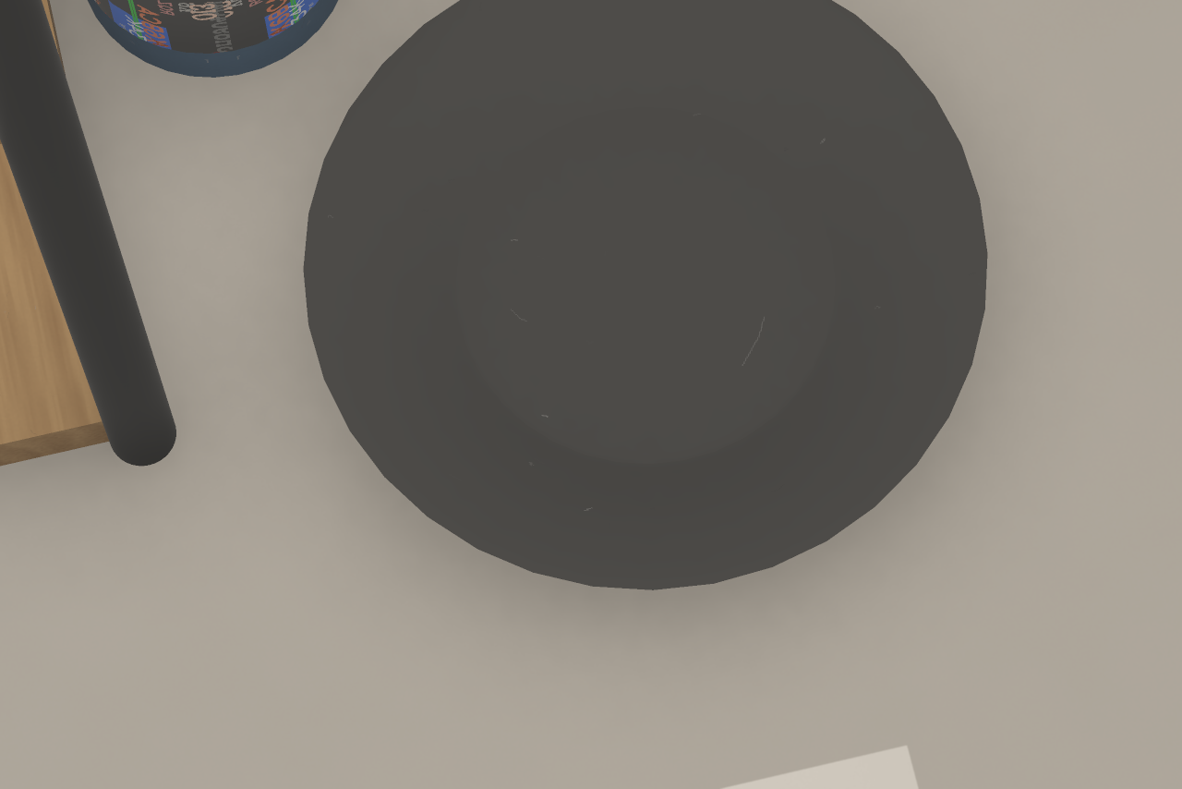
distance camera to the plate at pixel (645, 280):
1103 millimetres.
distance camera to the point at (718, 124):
1115 millimetres.
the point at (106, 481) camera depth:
1093 millimetres.
